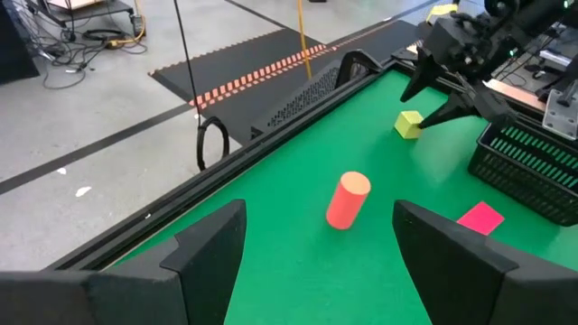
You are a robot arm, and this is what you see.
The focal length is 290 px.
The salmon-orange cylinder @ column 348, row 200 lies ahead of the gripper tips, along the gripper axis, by 0.158 meters.
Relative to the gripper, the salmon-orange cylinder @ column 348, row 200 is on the right.
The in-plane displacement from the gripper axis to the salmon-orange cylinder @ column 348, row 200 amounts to 0.044 meters right and 0.074 meters down.
